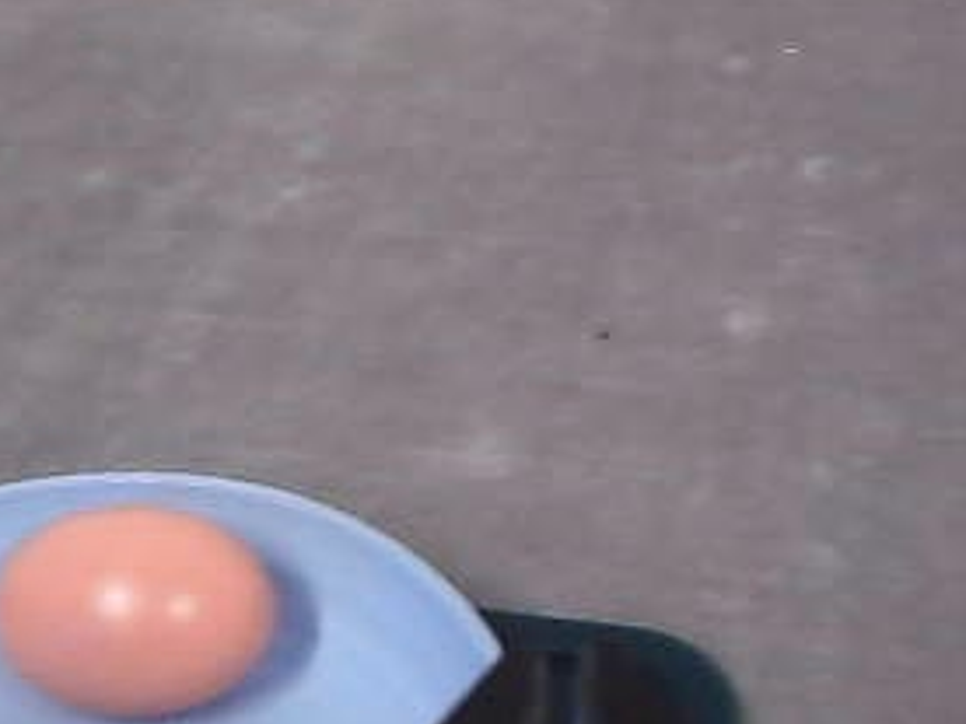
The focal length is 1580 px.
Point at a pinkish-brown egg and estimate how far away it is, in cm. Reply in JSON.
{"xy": [124, 610], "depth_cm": 31.4}
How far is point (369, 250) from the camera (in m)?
0.489
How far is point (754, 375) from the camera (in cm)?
43.7
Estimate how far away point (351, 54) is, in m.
0.589
